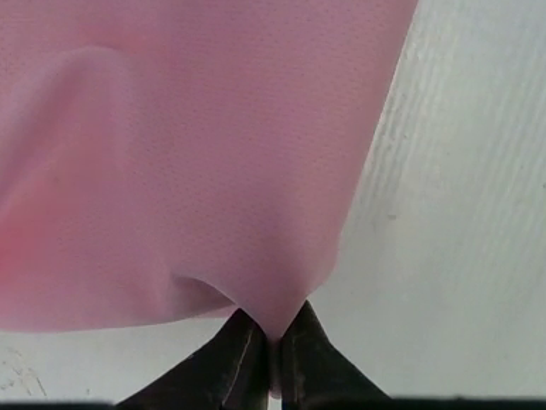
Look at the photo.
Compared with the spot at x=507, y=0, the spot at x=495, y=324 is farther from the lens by 4 centimeters.
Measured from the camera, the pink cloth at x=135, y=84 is 15 centimeters away.
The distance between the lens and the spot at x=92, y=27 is 15 centimeters.
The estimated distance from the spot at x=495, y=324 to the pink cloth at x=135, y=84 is 16 centimeters.
